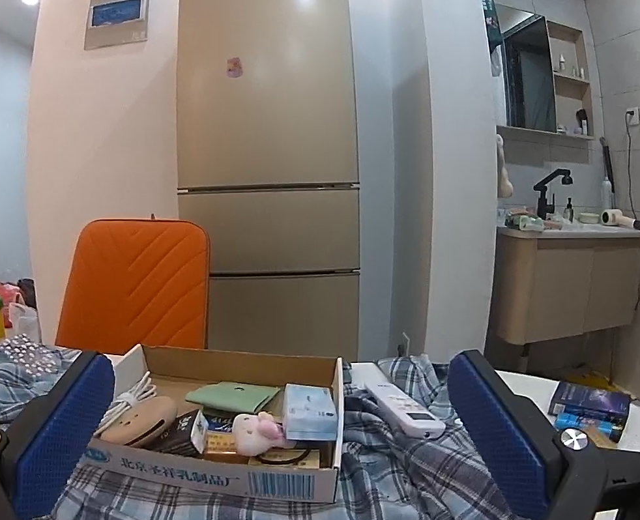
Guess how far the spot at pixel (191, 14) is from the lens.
0.99 meters.

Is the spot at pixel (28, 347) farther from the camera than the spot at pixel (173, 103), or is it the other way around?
The spot at pixel (173, 103).

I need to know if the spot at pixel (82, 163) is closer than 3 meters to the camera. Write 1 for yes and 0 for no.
1

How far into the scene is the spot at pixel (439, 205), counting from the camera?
1.23 meters.

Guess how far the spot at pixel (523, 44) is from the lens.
1.52 meters.

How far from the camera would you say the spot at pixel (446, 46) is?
1.14 meters.

